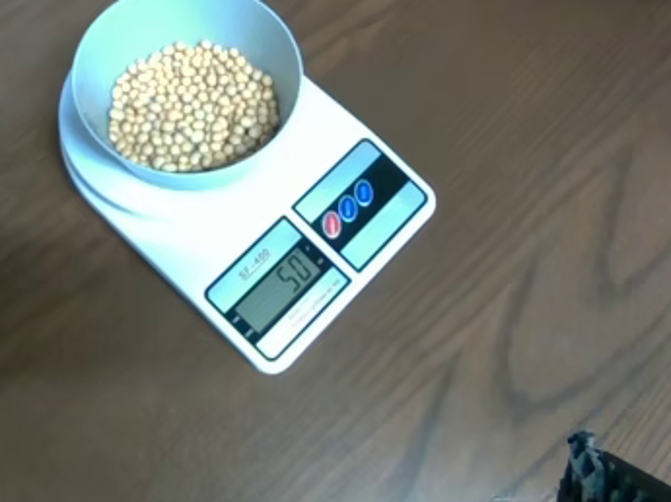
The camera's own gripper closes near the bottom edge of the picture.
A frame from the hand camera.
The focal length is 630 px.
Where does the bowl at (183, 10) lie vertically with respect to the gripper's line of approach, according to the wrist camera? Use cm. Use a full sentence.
Measured in the wrist cam image, the bowl's vertical distance from the end effector's aim line is 4.2 cm up.
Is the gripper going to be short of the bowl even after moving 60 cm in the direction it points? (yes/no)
no
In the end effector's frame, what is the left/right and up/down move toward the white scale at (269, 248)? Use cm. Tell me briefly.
Move the gripper 0.3 cm right and 8.2 cm down.
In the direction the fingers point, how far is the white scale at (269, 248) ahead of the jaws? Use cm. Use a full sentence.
The fingertips would draw even with the white scale after a forward move of 26.0 cm.
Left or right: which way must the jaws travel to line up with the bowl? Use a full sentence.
The lateral correction needed for the bowl is to the left.
